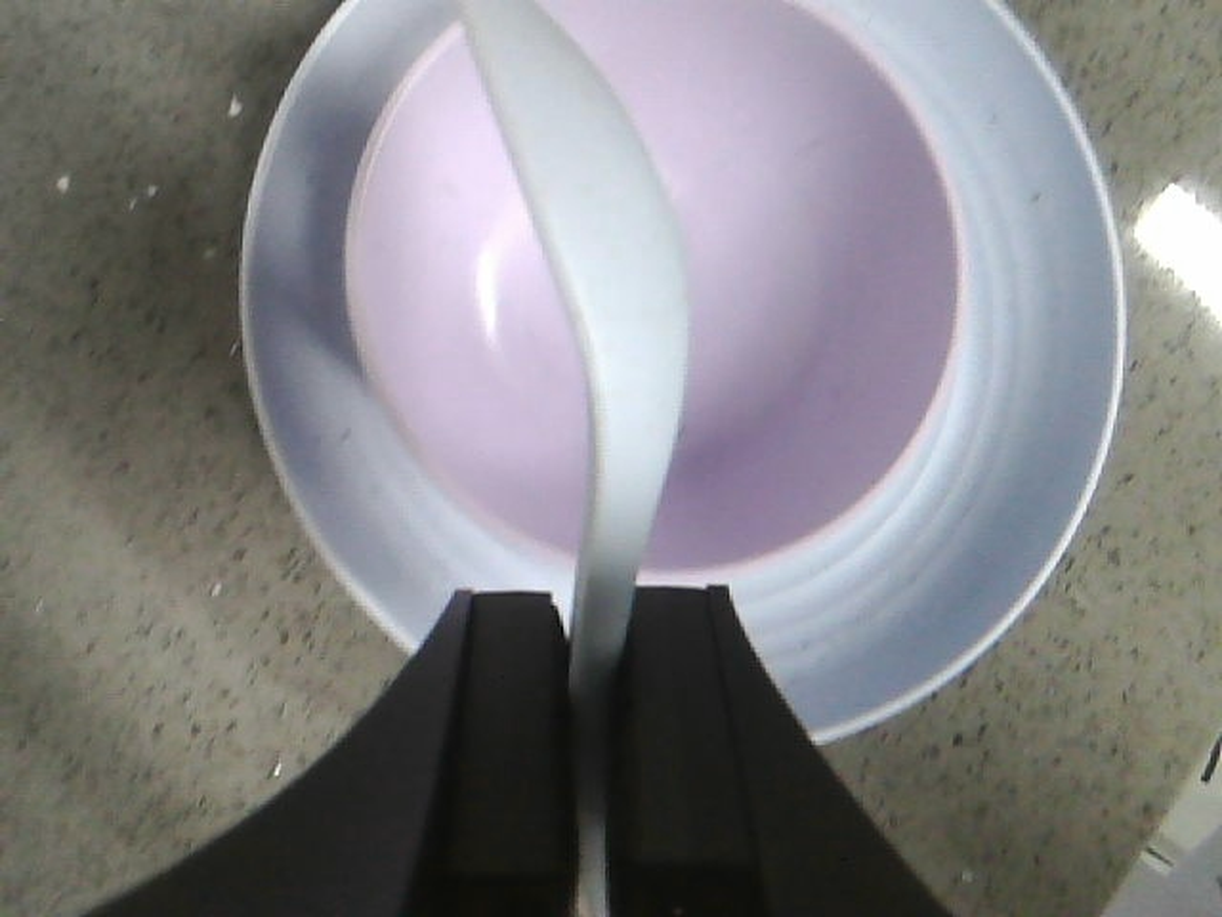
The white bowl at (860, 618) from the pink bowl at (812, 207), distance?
Roughly 10.8 centimetres.
